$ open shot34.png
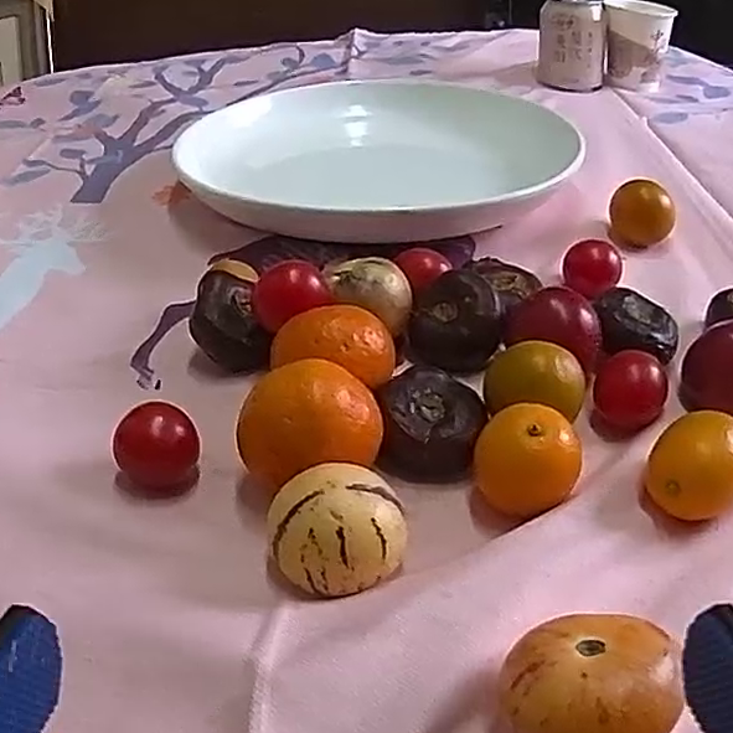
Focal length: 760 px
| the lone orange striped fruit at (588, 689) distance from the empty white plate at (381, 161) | 40.8 cm. |
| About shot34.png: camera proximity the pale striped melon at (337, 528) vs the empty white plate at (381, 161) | The pale striped melon. |
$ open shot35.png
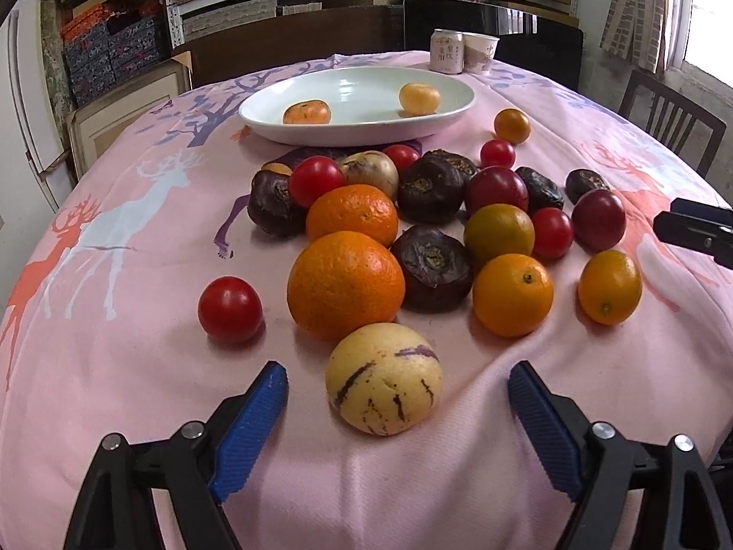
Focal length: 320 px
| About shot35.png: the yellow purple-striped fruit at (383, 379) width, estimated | 3.9 cm. |
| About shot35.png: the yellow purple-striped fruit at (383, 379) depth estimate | 9.3 cm. |
